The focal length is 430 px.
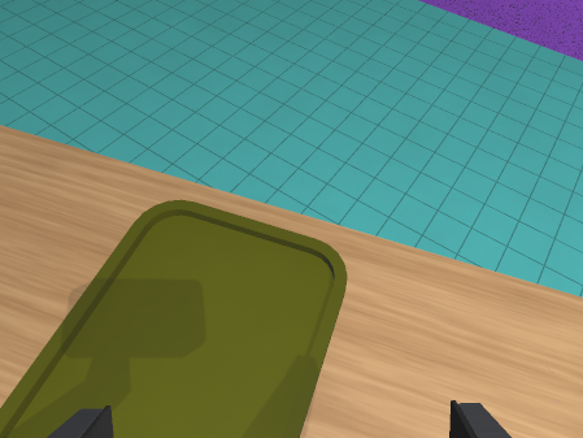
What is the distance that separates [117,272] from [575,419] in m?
0.275

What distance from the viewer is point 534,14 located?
45.2 cm

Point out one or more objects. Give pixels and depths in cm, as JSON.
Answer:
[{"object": "tray", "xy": [179, 371], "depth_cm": 23.9}]

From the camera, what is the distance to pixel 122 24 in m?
0.441

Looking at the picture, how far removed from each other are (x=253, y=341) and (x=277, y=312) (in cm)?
2.1

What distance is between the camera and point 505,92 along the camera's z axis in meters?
0.385

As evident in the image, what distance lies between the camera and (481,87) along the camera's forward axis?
38.9 centimetres

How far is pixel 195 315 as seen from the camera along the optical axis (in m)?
0.257

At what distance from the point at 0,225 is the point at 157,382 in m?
0.159

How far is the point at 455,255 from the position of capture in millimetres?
285

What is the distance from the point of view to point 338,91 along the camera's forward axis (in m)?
0.383

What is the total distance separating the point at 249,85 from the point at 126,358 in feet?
0.818

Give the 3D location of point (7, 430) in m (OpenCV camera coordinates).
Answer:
(-0.137, 0.103, 0.221)

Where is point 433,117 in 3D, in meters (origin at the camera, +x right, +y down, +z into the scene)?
(0.124, -0.088, 0.365)

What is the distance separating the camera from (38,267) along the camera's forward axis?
279 mm
